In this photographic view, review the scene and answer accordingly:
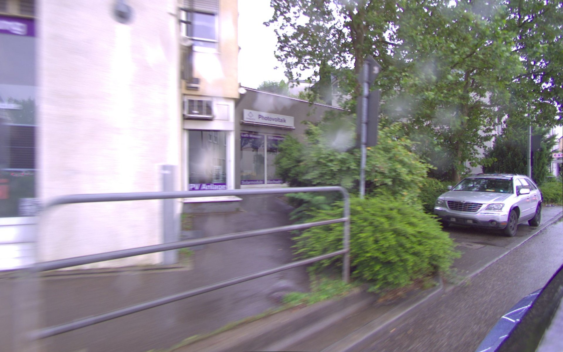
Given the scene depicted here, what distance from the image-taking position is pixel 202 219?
6750mm

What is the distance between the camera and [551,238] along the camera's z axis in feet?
24.5

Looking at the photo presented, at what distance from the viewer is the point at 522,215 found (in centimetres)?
804

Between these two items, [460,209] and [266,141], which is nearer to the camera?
[460,209]

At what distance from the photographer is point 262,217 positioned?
7.04 m

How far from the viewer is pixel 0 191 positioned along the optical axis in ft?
11.3

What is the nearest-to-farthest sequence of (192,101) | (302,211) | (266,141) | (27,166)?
1. (27,166)
2. (302,211)
3. (192,101)
4. (266,141)

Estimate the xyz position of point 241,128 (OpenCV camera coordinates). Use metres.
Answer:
(-1.65, -1.92, 13.30)

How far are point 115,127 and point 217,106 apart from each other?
4.48 meters

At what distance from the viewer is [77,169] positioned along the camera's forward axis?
3.47m

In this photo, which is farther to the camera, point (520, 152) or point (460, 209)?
point (520, 152)

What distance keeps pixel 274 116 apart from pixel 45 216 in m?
11.4

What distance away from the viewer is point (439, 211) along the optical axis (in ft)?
28.4

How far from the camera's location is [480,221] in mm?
7762

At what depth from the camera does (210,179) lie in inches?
315

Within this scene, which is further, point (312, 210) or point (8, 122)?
point (312, 210)

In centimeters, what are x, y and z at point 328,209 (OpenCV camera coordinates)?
(87, 59, 495)

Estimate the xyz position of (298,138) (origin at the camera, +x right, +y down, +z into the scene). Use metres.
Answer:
(0.61, -1.00, 8.76)

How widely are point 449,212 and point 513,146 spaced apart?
14512 mm

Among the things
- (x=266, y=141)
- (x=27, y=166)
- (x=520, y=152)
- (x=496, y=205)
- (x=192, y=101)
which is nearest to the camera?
(x=27, y=166)

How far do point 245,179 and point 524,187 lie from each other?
396 inches

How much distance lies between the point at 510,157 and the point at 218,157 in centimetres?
1902

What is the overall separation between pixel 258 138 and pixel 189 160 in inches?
264
